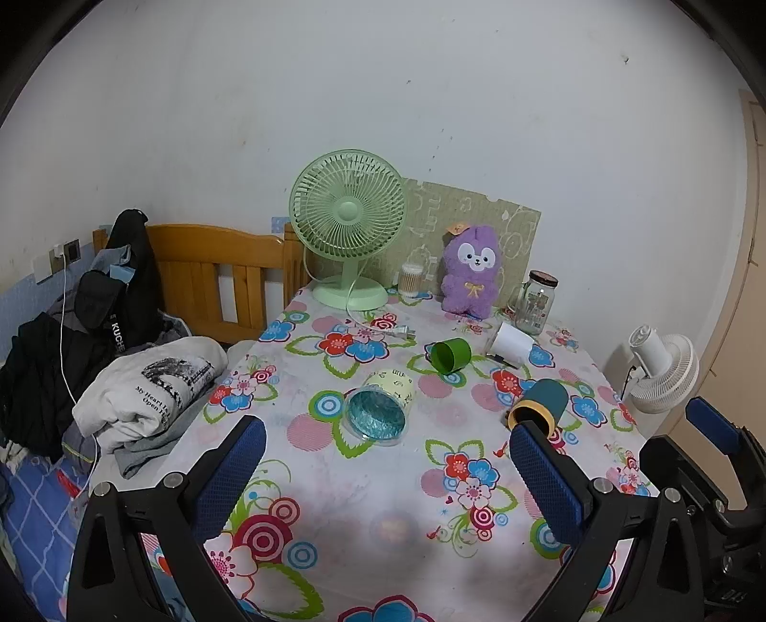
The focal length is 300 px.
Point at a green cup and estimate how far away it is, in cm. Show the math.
Position in the image: (450, 355)
Opposite edges: (430, 361), (471, 351)
Span in the image = √((471 − 430)² + (361 − 351)²) = 42 px
True span ≈ 7.0 cm
Depth = focal length × true span ÷ span in the image = 300 × 7.0 ÷ 42 = 50.0 cm
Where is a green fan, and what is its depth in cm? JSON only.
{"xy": [347, 199], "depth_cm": 47.1}
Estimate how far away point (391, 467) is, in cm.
30.3
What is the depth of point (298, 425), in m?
0.336
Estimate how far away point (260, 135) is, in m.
0.584
